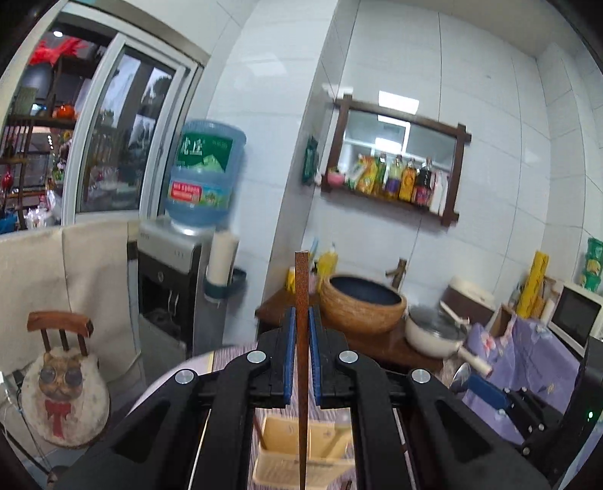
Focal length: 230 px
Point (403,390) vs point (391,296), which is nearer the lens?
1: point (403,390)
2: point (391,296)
1: point (403,390)

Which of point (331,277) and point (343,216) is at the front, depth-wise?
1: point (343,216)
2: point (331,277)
2: point (331,277)

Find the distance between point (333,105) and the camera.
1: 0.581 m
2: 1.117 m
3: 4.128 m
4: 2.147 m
2: 1.117 m

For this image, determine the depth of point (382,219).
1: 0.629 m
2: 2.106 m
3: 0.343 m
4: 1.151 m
4: 1.151 m

